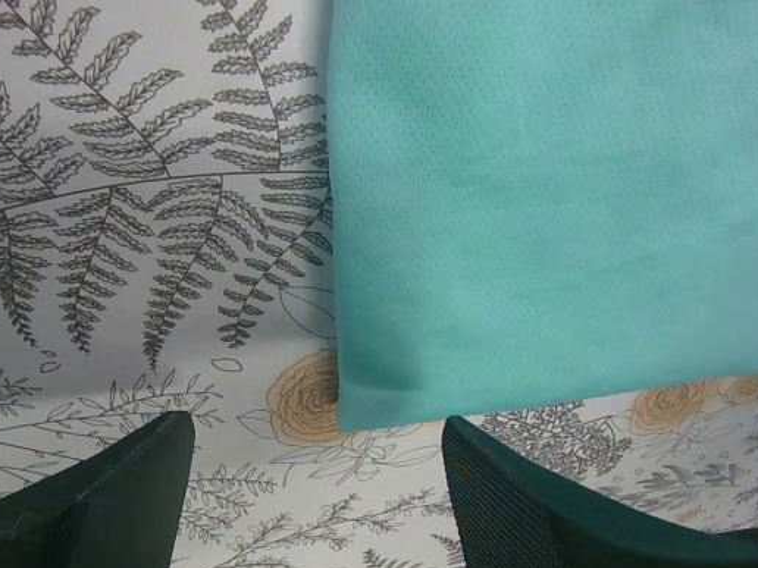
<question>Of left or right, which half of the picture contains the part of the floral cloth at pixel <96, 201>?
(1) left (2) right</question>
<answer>(1)</answer>
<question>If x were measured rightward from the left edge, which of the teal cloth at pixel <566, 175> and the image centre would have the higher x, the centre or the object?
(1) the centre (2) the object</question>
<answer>(2)</answer>
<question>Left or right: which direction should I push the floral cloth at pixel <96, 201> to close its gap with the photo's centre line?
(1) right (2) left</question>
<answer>(1)</answer>
